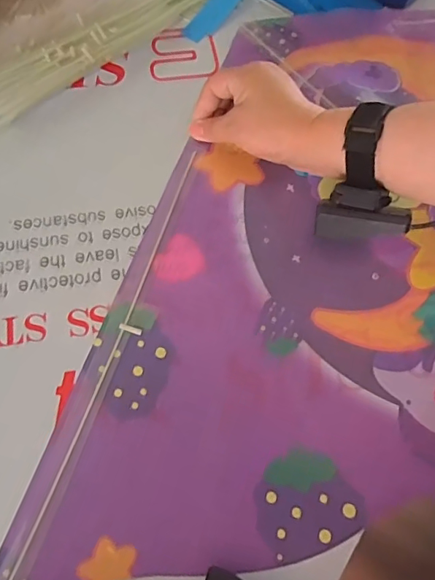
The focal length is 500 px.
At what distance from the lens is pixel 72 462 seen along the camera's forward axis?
1.143 feet

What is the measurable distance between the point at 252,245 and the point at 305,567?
0.765ft

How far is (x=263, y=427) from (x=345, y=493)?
0.069 m

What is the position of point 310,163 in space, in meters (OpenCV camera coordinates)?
(0.074, -0.101, 0.393)

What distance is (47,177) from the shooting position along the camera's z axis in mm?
430

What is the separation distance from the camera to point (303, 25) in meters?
0.495

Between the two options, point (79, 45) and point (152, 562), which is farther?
point (79, 45)

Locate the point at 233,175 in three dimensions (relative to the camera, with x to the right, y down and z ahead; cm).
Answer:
(1.4, -10.2, 43.8)

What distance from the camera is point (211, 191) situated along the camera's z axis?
0.434 meters

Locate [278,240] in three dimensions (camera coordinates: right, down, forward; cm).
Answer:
(5.1, -4.2, 41.4)

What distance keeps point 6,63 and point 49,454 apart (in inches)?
13.91

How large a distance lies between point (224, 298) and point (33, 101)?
0.852 ft

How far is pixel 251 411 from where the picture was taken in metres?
0.367

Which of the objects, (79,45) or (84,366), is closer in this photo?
(84,366)

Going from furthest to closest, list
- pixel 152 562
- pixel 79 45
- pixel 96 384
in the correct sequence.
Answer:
pixel 79 45 → pixel 96 384 → pixel 152 562

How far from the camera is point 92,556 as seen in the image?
1.071 ft

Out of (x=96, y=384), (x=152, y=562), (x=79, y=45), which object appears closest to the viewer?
(x=152, y=562)

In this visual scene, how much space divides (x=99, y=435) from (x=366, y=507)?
0.189 metres

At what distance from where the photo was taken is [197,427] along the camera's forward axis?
36.2cm

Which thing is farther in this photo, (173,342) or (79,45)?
(79,45)

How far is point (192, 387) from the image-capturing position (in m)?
0.370

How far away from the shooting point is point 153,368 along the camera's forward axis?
0.373 m
